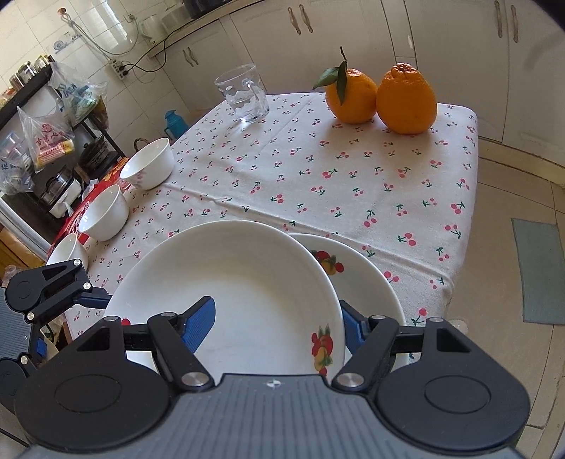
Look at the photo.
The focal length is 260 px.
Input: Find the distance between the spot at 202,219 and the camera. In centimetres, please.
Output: Roughly 32.9 cm.
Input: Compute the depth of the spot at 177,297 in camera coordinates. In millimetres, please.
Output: Roughly 174 mm.
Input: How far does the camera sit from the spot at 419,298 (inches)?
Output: Roughly 7.0 in.
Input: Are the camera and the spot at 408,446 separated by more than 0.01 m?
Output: Yes.
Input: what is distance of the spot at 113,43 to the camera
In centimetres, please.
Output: Roughly 114.6 cm.
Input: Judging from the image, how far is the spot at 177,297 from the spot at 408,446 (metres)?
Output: Roughly 0.168 m.
